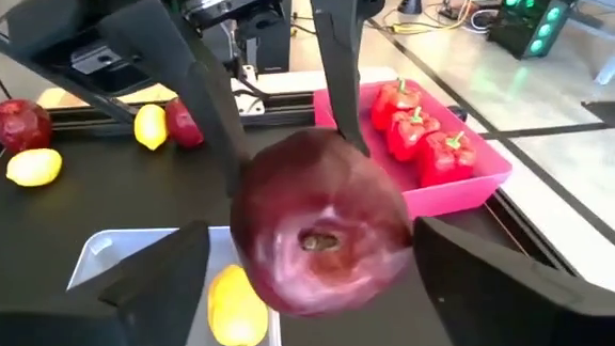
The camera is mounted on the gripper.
Which way in the image would the yellow lemon seen at (151, 118) need to slide to cover the dark red apple seen at (321, 222), left or right?
Right.
If you flipped this picture across its horizontal axis, on which side of the dark red apple seen at (321, 222) would the yellow lemon seen at (151, 118) be: right or left?
Left.
To bring the camera into contact with one of the yellow lemon seen at (151, 118) or the dark red apple seen at (321, 222), which needs less travel?
The dark red apple.
